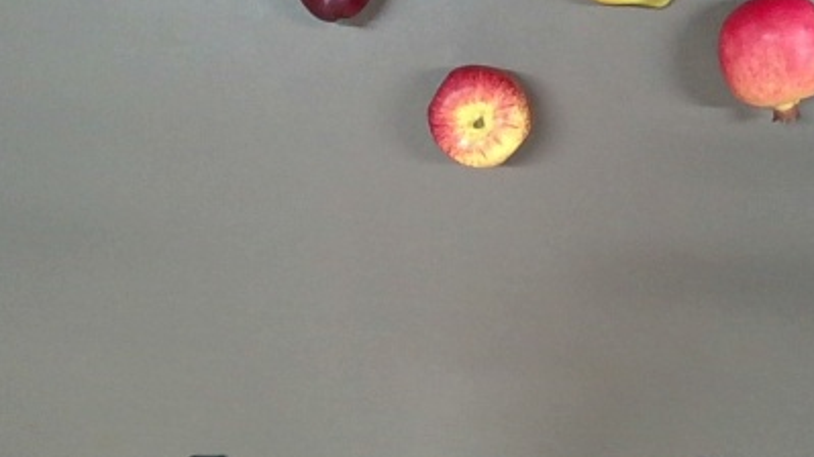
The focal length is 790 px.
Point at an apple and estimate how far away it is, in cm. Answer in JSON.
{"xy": [480, 121], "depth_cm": 54.0}
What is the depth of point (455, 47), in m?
0.593
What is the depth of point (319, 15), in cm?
55.6
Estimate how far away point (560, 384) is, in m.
0.647
